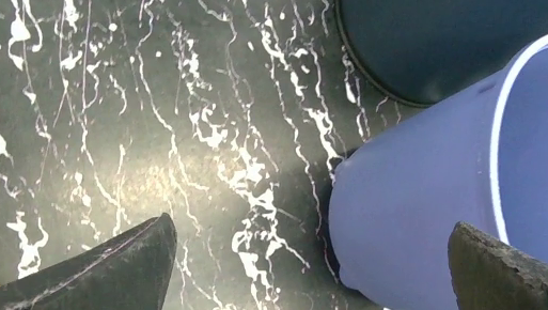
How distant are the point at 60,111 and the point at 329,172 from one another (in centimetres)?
28.1

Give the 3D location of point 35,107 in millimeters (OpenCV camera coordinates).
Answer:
(-212, -42, 435)

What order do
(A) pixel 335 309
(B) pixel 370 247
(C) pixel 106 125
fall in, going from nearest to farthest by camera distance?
(B) pixel 370 247
(C) pixel 106 125
(A) pixel 335 309

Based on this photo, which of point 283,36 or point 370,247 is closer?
point 370,247

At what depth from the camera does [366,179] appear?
0.41 meters

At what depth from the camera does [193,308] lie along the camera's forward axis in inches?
17.64

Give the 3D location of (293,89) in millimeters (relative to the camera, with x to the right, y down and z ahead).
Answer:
(24, -75, 537)

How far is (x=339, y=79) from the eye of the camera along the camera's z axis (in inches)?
22.22

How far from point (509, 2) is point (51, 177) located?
43.3 centimetres

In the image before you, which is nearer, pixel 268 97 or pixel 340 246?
pixel 340 246

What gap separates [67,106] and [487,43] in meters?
0.41

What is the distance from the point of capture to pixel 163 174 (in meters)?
0.46

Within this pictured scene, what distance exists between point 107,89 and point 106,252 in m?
0.38

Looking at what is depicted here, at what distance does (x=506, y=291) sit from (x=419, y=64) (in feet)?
1.49

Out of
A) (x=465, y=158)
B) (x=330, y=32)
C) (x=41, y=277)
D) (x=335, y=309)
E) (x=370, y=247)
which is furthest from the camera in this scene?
(x=330, y=32)

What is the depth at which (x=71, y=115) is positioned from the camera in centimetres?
44.4

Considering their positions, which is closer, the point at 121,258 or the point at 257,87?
the point at 121,258

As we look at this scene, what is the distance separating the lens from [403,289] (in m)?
0.38

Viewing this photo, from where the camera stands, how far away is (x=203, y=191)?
474 millimetres

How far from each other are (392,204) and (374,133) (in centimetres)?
22.2

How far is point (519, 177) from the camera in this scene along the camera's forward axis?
0.47 m

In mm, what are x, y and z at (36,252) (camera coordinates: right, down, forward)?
(-203, 84, 411)

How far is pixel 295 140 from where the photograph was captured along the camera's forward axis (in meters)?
0.53
